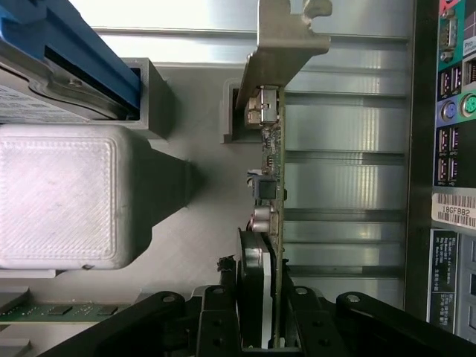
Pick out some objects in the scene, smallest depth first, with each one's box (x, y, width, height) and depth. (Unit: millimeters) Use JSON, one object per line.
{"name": "white plastic power adapter", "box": [0, 124, 152, 146], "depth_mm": 54}
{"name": "blue and gray device", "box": [0, 0, 141, 120], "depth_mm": 82}
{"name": "computer motherboard port panel", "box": [433, 0, 43, 229], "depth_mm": 169}
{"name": "green circuit board", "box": [0, 302, 129, 23], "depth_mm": 177}

